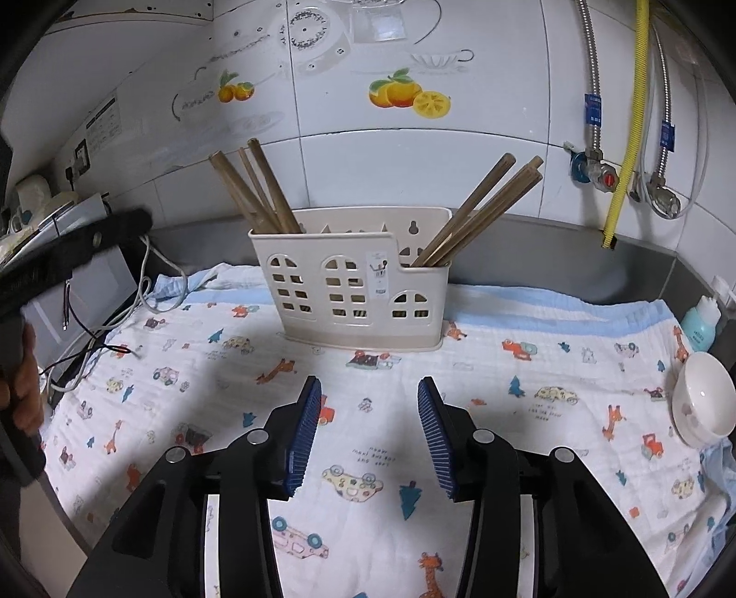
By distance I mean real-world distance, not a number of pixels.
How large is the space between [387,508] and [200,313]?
386 mm

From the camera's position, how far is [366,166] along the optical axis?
33.8cm

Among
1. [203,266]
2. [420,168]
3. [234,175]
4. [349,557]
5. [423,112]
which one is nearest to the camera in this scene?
[349,557]

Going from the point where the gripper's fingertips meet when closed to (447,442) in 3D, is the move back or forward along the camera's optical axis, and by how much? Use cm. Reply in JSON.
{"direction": "back", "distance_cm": 5.2}

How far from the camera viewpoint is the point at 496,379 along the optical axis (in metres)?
0.27

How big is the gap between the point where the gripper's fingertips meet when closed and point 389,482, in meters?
0.12

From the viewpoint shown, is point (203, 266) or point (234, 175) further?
point (203, 266)

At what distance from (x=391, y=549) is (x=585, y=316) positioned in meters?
0.38

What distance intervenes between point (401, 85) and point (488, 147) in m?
0.13

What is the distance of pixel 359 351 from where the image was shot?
1.035 feet

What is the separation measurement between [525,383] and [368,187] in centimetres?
30.9

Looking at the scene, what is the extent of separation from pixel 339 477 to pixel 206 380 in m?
0.20

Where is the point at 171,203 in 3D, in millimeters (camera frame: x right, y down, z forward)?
(-372, -209, 417)

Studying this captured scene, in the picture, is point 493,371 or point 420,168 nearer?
point 493,371

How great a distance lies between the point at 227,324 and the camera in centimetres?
36.9

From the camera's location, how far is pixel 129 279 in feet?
1.47

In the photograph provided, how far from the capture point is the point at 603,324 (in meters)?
0.30

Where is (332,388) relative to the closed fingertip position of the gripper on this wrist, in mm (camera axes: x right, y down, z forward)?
(-36, 40, 150)

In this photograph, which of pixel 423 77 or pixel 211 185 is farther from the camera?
pixel 211 185

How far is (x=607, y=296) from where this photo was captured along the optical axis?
0.34 metres

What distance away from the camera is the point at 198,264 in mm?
460

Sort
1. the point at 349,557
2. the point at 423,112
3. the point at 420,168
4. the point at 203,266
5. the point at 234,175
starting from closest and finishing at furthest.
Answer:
the point at 349,557 < the point at 234,175 < the point at 423,112 < the point at 420,168 < the point at 203,266

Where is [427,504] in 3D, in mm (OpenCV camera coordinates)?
(47, 149, 181)

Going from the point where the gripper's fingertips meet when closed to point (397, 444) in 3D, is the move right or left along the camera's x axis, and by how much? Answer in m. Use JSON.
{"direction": "right", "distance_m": 0.025}

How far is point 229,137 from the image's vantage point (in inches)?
12.95

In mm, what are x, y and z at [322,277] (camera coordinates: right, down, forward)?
(-42, -34, 264)

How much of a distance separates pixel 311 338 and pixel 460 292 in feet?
0.68
